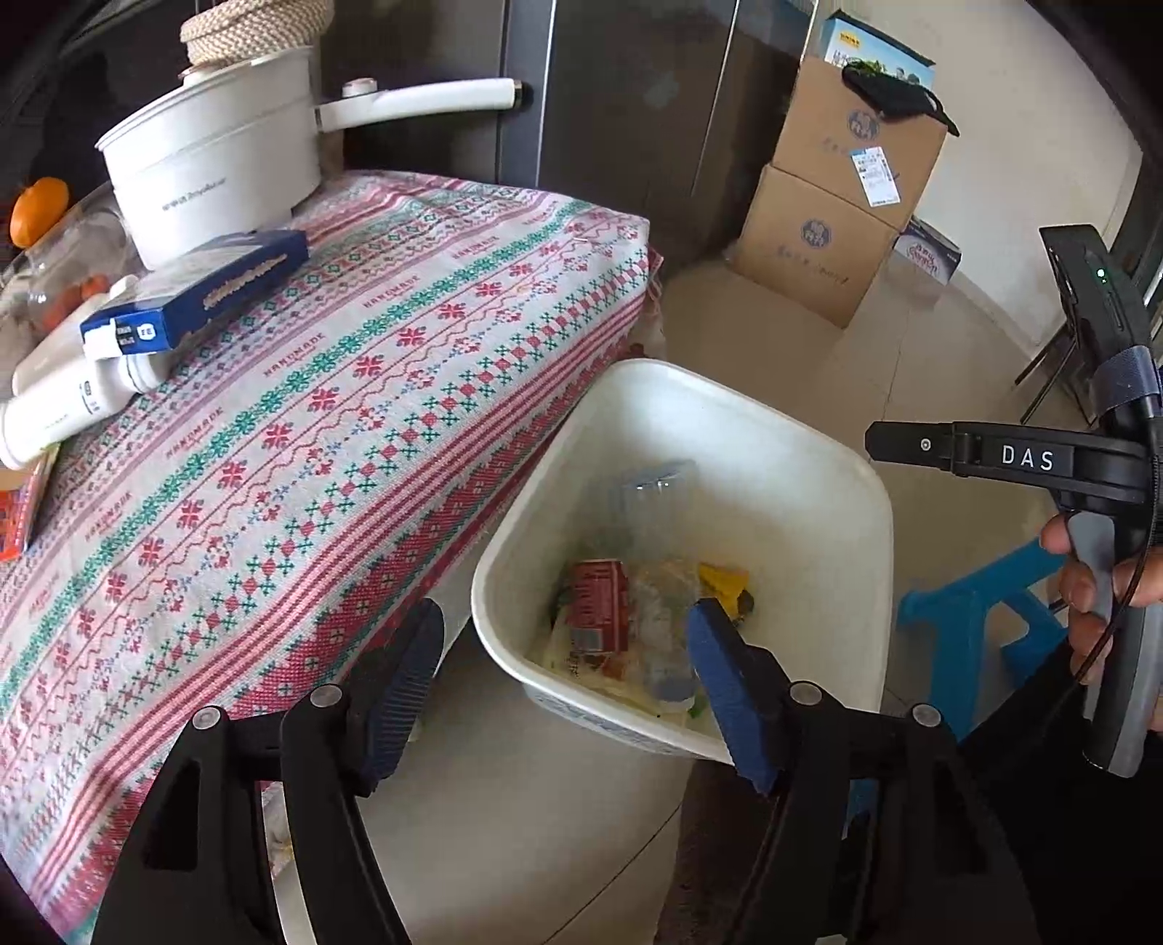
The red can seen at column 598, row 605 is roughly 5cm across.
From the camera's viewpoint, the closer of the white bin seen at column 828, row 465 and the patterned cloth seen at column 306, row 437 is the patterned cloth.
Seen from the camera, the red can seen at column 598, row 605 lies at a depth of 39cm.
